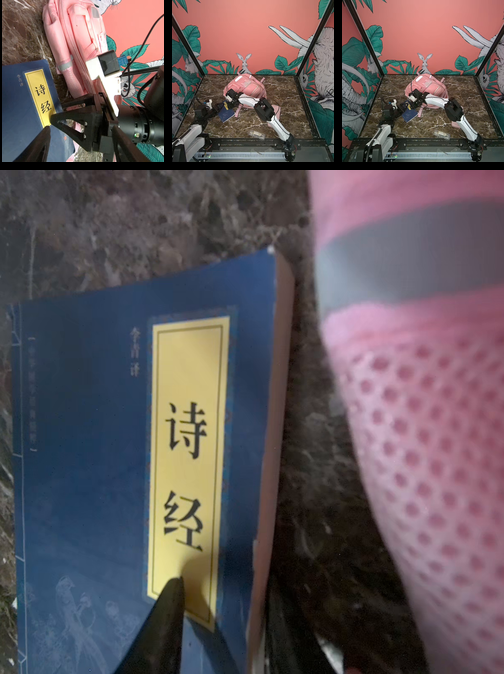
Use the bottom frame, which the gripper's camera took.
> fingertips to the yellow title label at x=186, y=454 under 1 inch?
no
